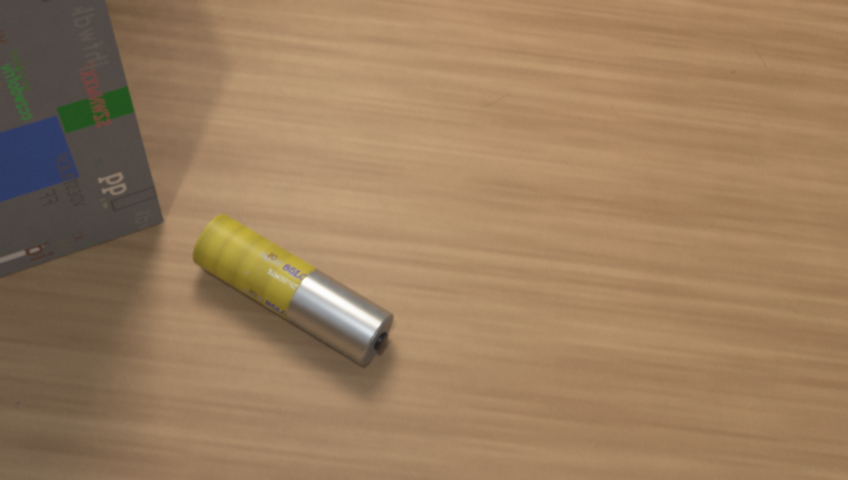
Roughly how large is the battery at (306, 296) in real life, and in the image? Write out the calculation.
Actual size: about 5.2 cm
Opposite edges: (201, 233), (384, 343)
Size in the image = sqrt((384 - 201)^2 + (343 - 233)^2) = 214 px
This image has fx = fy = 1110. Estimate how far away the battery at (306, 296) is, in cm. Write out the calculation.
Distance from the camera = focal length * actual size / size in the image = 1110 * 5.2 / 214 = 27.0 cm
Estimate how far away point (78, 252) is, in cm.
27.9
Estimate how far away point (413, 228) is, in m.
0.29
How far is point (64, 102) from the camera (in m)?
0.23
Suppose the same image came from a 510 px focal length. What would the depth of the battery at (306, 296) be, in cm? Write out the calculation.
Distance from the camera = focal length * actual size / size in the image = 510 * 5.2 / 214 = 12.4 cm
